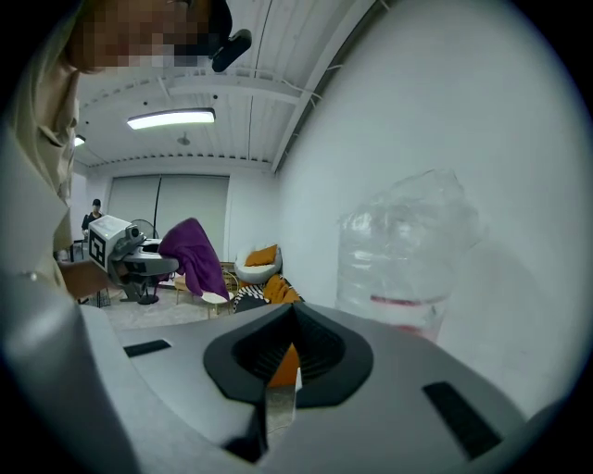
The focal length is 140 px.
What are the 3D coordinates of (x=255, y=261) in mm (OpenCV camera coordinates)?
(-643, 412, 2098)

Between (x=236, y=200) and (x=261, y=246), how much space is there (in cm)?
104.6

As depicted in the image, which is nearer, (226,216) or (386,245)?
(386,245)

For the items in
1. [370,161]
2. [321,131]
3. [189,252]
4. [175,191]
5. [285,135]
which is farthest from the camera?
[175,191]

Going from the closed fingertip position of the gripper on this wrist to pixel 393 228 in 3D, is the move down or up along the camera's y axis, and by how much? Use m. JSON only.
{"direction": "up", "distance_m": 0.064}

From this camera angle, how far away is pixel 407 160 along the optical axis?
0.409 metres

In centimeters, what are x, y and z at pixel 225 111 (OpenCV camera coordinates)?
(-89.4, -155.3, 130.4)

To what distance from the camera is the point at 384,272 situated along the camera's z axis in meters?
0.191

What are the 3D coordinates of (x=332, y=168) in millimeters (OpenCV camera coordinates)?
(250, -468, 921)

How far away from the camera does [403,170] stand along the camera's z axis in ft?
1.417

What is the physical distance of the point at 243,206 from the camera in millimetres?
2578

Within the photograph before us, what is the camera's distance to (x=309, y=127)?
4.283 feet

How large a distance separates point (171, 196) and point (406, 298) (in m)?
3.748

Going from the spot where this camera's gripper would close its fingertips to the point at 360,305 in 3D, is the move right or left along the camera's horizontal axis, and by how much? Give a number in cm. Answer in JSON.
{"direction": "right", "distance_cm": 11.8}

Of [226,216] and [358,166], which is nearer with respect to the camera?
[358,166]

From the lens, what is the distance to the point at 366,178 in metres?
0.622

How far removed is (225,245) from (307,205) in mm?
1970

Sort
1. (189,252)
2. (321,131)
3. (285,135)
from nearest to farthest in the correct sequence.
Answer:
(189,252) < (321,131) < (285,135)

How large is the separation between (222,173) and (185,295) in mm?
2549

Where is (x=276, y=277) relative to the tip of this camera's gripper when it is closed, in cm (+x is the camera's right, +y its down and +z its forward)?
(-27.8, 54.3, 180.5)

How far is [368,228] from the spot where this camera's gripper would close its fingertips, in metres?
0.185

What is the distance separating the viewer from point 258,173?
2652 mm

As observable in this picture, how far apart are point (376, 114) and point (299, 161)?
1157 mm

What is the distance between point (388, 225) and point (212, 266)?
300mm

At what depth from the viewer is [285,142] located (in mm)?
1767

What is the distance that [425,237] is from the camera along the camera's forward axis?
168 millimetres

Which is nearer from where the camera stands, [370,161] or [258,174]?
[370,161]
